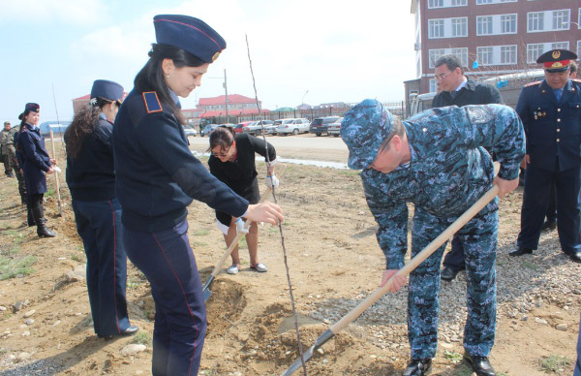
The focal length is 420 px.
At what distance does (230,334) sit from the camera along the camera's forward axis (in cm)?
339

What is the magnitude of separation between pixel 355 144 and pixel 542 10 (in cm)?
4949

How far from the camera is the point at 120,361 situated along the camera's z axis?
2.93 m

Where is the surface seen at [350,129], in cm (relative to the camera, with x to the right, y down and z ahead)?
(27, -27, 195)

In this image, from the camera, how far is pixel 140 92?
1.96 m

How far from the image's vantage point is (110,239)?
3074 mm

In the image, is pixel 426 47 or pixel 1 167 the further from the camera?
pixel 426 47

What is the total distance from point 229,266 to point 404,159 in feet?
10.2

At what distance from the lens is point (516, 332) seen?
307 cm

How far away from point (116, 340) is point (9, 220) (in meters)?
6.18

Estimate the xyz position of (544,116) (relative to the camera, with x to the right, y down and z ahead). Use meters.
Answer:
(2.59, -0.72, 4.31)

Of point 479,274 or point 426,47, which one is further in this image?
point 426,47

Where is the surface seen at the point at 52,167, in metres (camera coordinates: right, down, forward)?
(-3.87, -0.34, 6.90)

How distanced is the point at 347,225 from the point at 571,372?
3623mm

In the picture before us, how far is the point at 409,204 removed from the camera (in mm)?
6883

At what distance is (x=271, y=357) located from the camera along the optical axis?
3.04m

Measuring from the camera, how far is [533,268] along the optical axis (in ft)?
13.2

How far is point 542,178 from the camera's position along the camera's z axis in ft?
14.2

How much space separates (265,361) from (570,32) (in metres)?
49.6

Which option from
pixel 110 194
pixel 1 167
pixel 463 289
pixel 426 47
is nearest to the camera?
pixel 110 194

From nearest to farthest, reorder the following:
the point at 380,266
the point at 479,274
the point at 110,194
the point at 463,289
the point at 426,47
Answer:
the point at 479,274
the point at 110,194
the point at 463,289
the point at 380,266
the point at 426,47

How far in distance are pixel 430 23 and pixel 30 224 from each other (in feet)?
140
